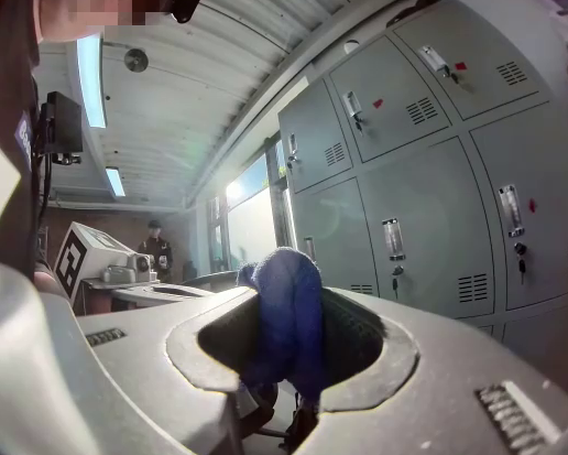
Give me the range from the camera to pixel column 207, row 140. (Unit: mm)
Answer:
2268 mm
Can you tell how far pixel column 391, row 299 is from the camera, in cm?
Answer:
38.1 cm
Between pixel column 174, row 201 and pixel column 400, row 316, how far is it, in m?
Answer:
4.374 m
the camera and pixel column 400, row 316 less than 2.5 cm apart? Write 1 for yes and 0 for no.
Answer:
0
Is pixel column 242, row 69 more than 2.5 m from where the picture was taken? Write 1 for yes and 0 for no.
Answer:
0
